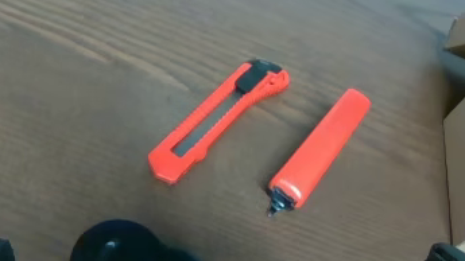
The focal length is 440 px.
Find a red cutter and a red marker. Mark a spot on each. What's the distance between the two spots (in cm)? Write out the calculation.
Red cutter: pixel (259, 78), depth: about 32.6 cm
Red marker: pixel (301, 172), depth: about 25.7 cm
Difference across the image: about 6.3 cm
Depth difference = 32.6 - 25.7 = 6.9 cm
Distance = sqrt(difference across the image^2 + depth difference^2) = sqrt(6.3^2 + 6.9^2) = 9.3 cm
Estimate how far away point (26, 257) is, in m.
0.21
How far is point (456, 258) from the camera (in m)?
0.08
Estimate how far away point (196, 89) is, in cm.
32.3
